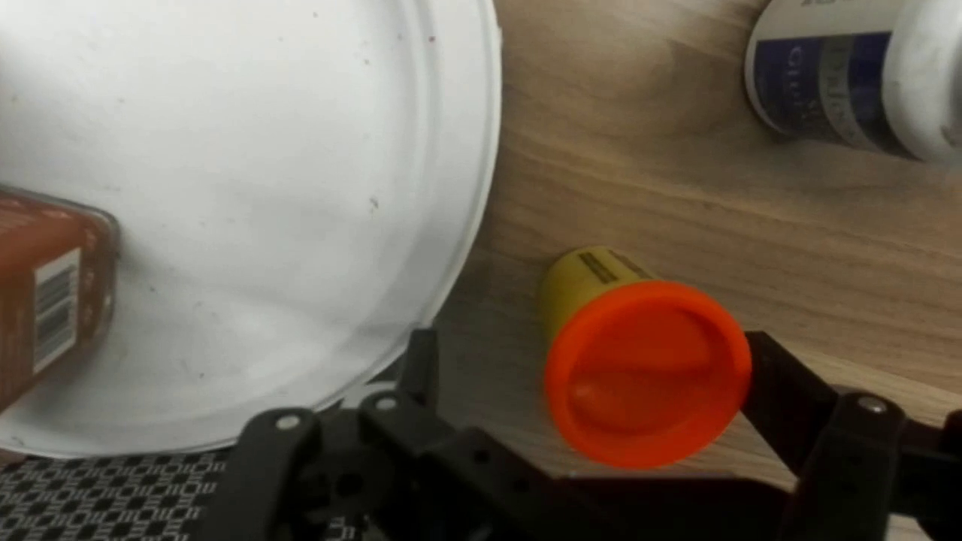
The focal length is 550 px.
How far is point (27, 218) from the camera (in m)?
0.138
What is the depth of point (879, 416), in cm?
11.1
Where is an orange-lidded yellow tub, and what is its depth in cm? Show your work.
Location: (651, 372)
Edges: (589, 458), (670, 282)
Apparent span = sqrt((670 - 589)^2 + (458 - 282)^2) = 194 px
Physical span: about 4.9 cm
Depth = focal length * physical span / apparent span = 550 * 4.9 / 194 = 13.9 cm
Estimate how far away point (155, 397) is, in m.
0.176
